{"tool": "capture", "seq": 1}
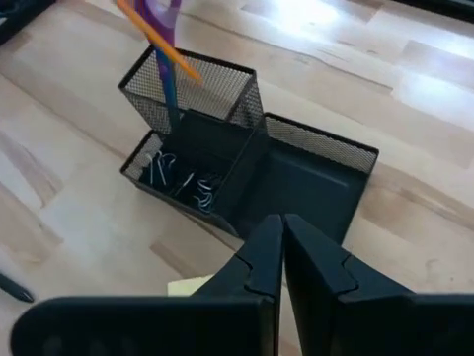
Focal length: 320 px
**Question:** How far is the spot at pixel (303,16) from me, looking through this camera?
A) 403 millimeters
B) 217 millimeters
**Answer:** A

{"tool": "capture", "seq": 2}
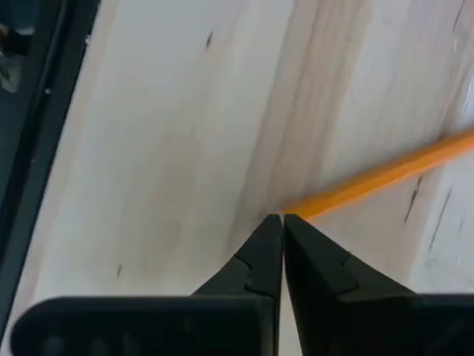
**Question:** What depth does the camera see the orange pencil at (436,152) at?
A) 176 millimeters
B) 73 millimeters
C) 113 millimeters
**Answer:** C

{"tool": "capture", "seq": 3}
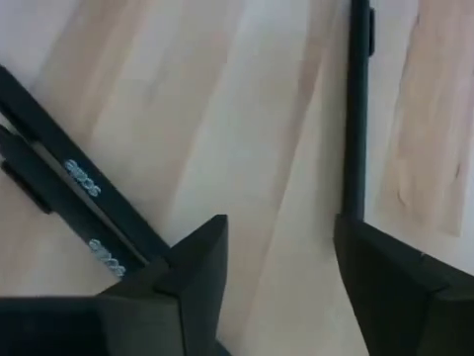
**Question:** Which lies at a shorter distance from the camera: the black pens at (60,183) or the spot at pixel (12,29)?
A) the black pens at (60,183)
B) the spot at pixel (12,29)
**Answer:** A

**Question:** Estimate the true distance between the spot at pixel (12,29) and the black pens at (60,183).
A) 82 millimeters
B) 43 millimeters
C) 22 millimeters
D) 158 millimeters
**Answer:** A

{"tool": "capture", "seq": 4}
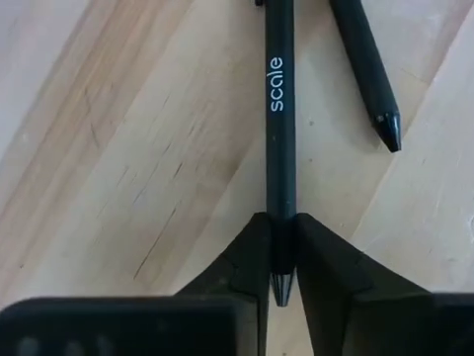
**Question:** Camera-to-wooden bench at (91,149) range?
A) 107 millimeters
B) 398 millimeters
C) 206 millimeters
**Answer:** A

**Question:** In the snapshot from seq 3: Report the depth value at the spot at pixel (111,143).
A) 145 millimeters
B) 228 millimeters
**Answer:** A

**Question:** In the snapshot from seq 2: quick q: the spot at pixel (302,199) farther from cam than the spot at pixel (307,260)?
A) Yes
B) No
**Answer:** A

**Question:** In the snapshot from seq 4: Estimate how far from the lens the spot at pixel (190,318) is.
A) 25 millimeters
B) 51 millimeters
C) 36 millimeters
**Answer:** C

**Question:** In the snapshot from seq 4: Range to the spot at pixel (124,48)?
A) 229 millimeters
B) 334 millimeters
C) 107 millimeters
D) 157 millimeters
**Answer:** C

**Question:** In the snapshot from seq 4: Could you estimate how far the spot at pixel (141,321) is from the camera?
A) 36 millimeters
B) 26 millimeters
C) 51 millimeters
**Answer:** A

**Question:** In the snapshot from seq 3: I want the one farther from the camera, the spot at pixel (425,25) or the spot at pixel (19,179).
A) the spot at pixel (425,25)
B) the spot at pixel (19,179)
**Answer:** A

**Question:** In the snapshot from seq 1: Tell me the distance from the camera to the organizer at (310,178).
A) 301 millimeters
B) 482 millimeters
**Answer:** A

